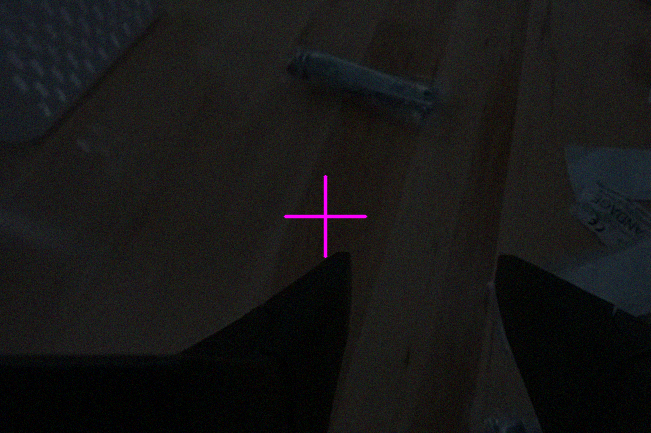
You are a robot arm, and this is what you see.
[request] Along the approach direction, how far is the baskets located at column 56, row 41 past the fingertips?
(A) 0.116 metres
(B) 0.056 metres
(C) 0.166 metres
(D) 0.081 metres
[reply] A
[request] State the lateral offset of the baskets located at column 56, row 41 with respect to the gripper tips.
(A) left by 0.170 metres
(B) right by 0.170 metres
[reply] A
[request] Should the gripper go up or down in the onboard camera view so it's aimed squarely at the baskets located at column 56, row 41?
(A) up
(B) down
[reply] A
